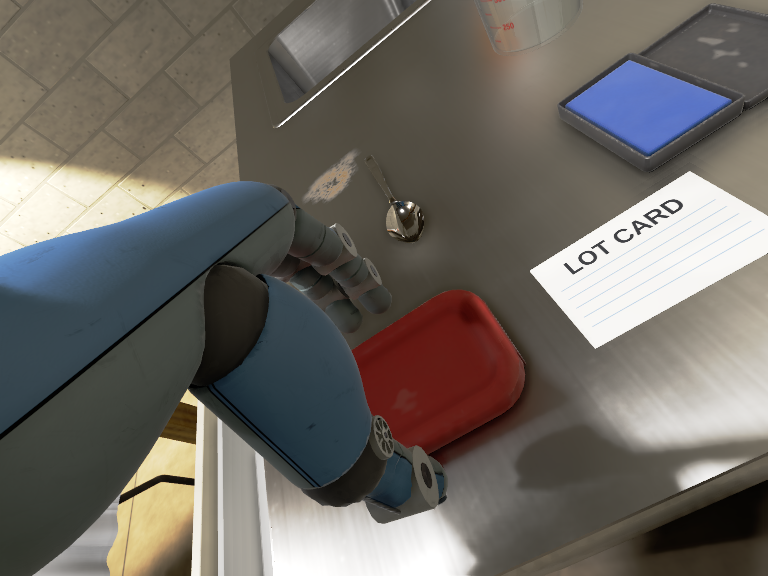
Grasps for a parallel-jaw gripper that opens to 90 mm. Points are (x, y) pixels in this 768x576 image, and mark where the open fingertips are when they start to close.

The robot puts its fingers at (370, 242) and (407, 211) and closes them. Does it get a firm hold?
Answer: No

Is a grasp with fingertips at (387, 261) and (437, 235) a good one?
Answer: No

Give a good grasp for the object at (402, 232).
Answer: [[381, 205], [402, 191]]

